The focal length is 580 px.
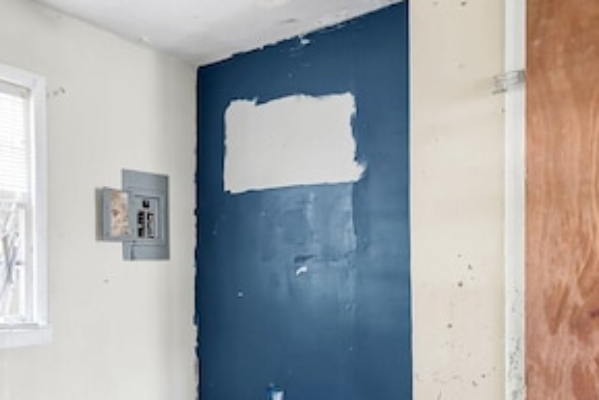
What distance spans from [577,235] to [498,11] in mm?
800

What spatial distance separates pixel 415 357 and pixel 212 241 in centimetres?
169

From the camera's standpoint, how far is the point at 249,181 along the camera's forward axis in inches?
136

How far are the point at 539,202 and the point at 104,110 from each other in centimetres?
209

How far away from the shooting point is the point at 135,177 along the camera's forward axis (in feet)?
10.4

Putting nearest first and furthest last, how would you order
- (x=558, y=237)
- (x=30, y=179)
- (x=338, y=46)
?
(x=558, y=237) → (x=30, y=179) → (x=338, y=46)

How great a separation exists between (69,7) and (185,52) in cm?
85

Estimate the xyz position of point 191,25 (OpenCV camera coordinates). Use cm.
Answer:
(-59, -90, 313)

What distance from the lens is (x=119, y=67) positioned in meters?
3.14

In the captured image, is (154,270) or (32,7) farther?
(154,270)

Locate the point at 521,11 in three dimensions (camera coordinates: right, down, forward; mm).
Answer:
(688, -595, 2176)

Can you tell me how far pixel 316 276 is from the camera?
322 cm

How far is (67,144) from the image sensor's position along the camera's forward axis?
9.08 ft

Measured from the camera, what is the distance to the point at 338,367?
3.09 m

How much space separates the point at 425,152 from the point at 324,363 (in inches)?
55.0

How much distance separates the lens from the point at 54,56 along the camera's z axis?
275 centimetres

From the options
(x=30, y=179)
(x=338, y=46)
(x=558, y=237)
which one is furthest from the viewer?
(x=338, y=46)

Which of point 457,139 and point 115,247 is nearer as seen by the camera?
point 457,139

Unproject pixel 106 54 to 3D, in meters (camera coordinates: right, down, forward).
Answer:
(-1.05, -0.77, 3.07)

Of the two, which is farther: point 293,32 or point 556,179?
point 293,32

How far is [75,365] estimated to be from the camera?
2.67m

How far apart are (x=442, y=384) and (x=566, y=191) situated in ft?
2.48

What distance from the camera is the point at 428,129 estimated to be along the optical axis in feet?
7.49
